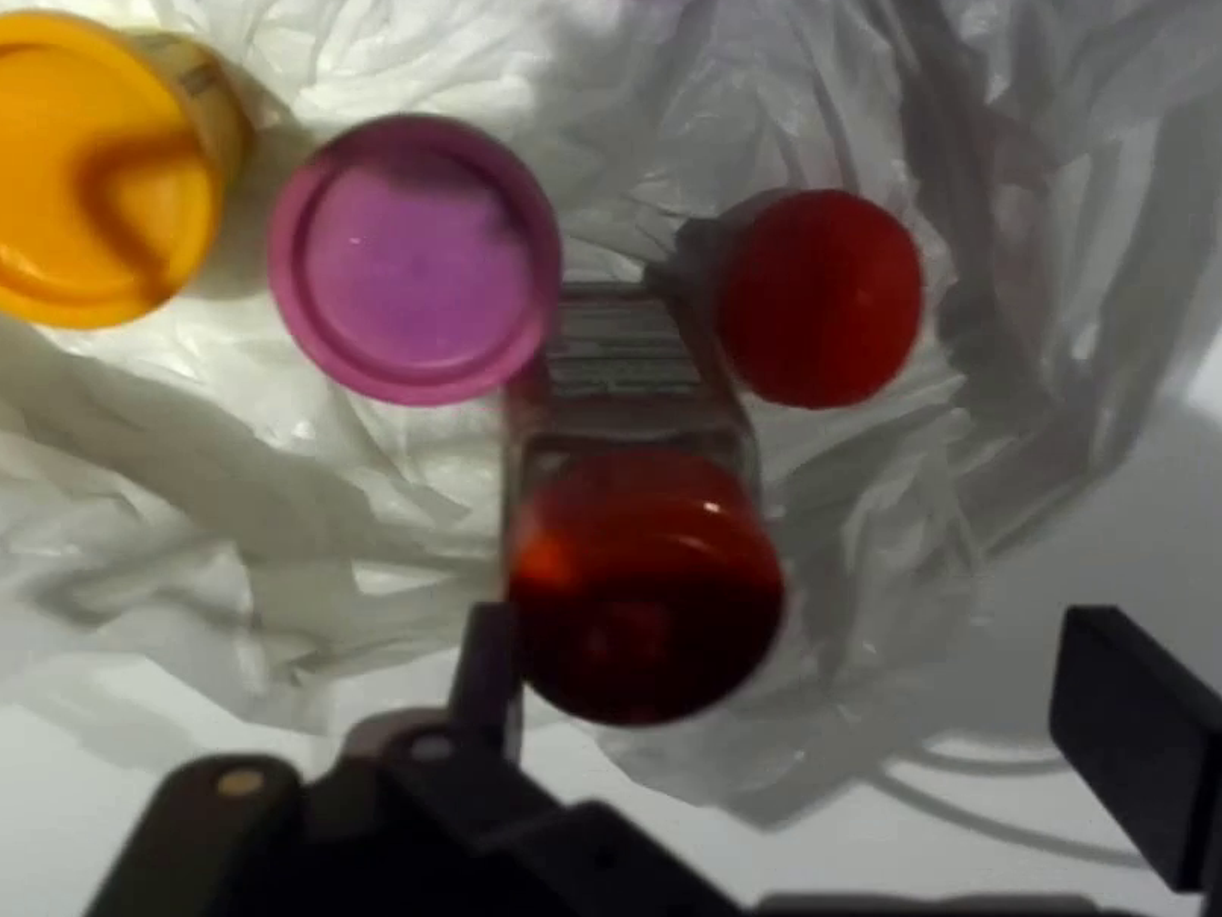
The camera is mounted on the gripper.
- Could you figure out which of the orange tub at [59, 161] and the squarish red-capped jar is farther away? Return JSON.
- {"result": "orange tub"}
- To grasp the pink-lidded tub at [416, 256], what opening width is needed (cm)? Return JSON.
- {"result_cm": 5.0}
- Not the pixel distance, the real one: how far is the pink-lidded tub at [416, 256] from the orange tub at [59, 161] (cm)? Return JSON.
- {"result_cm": 5.9}
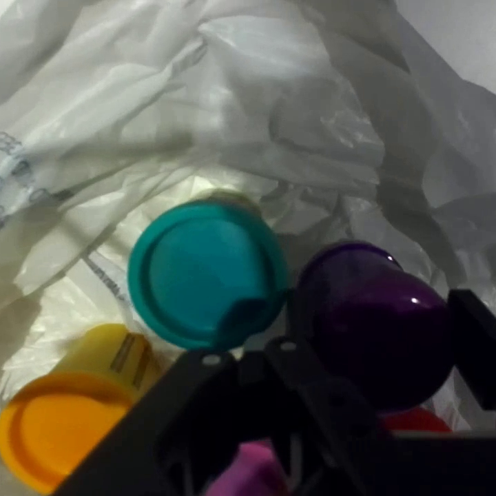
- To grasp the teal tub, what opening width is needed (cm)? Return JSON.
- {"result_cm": 5.0}
